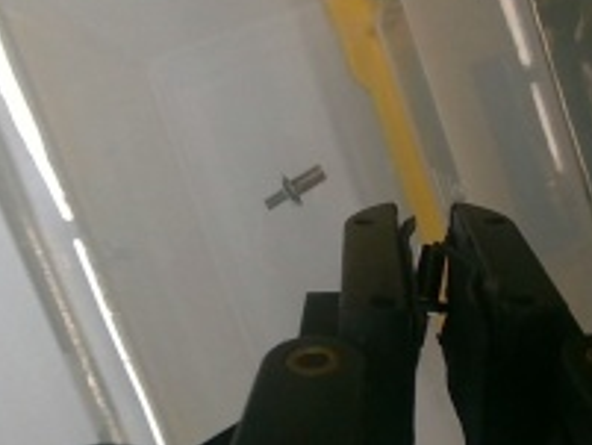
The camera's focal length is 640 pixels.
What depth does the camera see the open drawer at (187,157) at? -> 11.3 in
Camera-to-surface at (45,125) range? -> 11.2 in
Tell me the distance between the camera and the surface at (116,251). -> 11.4 in
